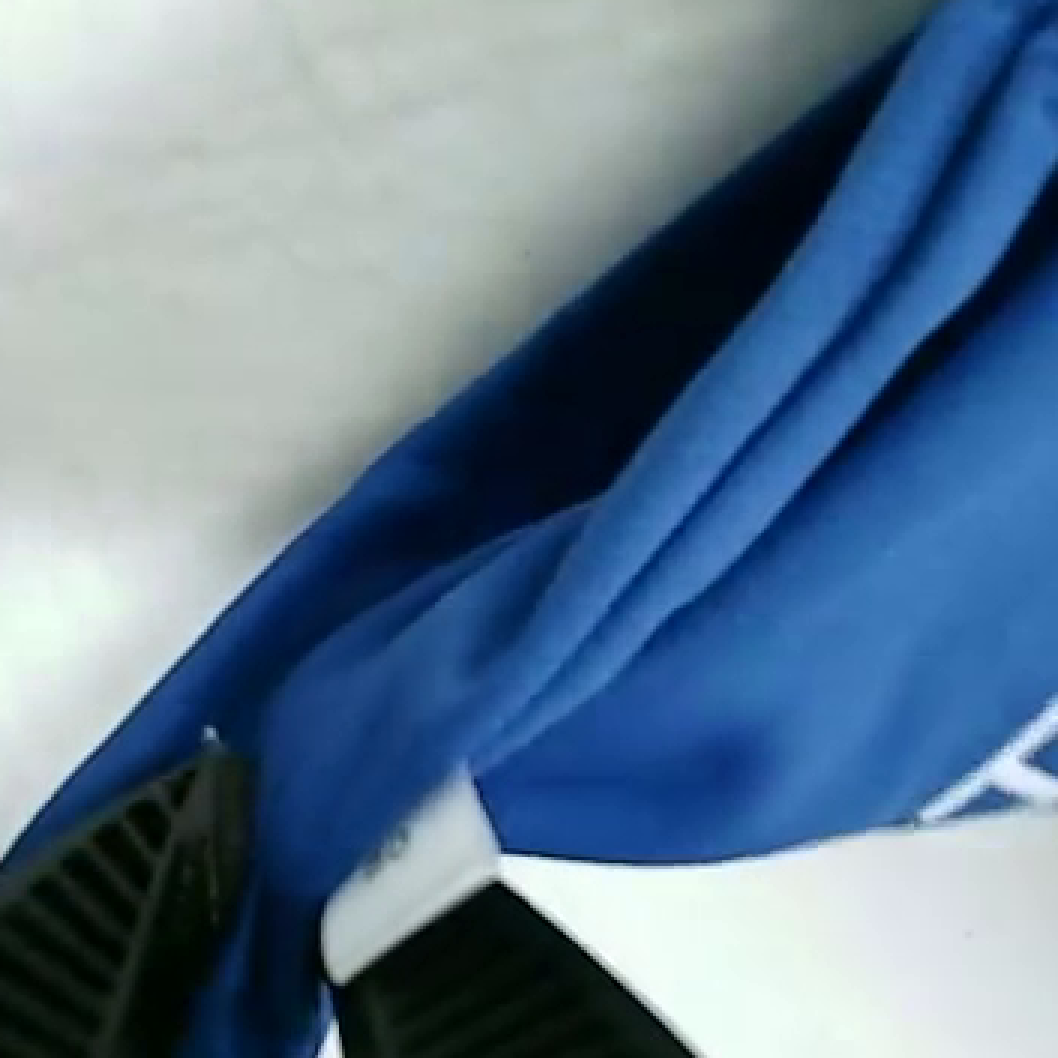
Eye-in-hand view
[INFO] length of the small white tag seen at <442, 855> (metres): 0.02
